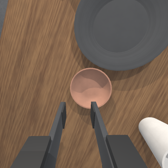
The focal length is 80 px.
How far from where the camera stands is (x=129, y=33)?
21.0 centimetres

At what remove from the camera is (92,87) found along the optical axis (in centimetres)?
23.2

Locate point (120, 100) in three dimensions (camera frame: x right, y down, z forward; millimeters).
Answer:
(98, 45, 231)

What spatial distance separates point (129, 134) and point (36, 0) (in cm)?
46.0

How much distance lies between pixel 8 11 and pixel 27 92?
0.256 meters

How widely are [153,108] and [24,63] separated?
15.33 inches

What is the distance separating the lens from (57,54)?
0.785 ft

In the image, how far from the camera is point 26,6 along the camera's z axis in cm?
23.7

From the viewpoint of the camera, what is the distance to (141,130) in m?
0.211

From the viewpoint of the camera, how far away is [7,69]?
0.863 feet

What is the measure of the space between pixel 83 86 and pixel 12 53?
0.253 m

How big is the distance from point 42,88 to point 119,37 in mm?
258

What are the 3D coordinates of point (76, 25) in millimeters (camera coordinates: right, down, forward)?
(-19, -146, 206)

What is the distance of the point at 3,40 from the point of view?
25.5 centimetres

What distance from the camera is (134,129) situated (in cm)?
23.4

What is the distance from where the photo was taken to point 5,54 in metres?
0.259

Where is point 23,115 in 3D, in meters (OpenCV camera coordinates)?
(-0.207, 0.108, 0.272)
